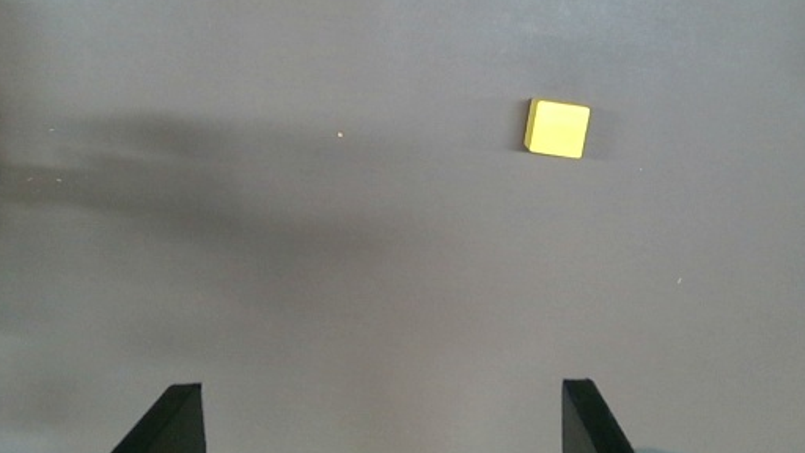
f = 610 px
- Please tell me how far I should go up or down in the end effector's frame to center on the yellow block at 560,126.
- 2.1in up.
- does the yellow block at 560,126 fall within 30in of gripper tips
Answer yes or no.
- Yes.
